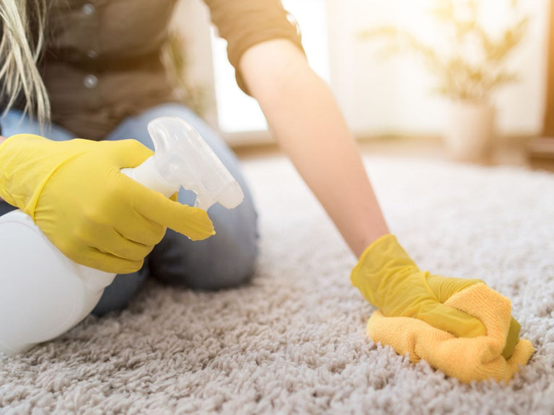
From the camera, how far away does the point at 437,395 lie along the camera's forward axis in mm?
384

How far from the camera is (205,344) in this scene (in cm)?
52

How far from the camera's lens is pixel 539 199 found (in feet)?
3.53

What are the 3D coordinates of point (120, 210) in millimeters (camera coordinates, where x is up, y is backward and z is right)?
(-3, -394, -132)

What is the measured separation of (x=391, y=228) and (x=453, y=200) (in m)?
0.29

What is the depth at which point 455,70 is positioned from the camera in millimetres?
1921

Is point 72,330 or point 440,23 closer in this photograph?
point 72,330

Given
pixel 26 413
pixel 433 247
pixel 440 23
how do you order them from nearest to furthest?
pixel 26 413 < pixel 433 247 < pixel 440 23

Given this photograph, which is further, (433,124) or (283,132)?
(433,124)

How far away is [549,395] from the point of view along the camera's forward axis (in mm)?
372

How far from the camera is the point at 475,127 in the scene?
185cm

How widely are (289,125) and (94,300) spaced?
299 mm

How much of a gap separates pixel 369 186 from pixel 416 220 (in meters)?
0.49

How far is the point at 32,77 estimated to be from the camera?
0.58 m

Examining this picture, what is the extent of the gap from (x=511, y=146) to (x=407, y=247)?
1.66 m

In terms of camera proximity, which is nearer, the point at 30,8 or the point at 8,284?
the point at 8,284

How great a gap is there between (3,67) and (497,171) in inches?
54.5

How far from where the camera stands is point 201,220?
413 millimetres

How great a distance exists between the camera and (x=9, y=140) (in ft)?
1.47

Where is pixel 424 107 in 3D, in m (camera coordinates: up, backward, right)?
(0.60, -2.72, 0.88)

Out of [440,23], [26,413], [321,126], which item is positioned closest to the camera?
[26,413]

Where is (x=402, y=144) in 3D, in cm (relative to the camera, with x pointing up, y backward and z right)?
(36, -261, 72)

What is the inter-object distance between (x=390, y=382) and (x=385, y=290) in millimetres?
123
